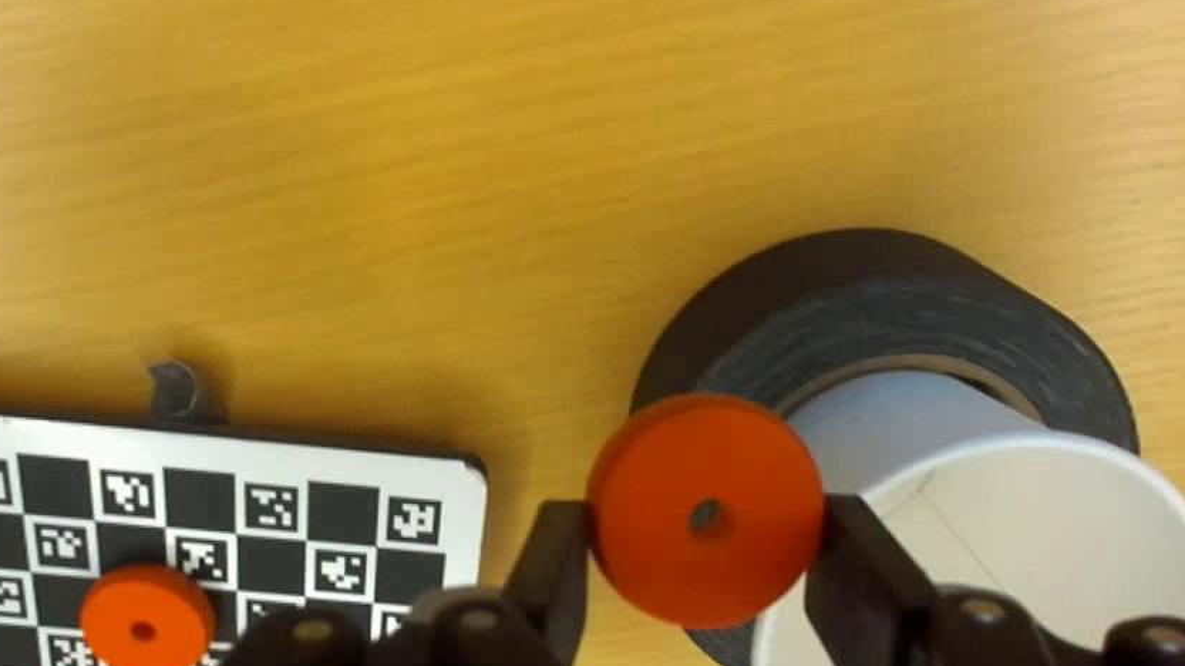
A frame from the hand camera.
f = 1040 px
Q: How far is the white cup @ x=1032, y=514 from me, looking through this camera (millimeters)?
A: 251 millimeters
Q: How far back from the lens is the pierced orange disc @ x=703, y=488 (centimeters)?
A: 16.1 centimeters
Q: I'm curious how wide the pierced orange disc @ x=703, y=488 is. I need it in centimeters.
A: 3.7 centimeters
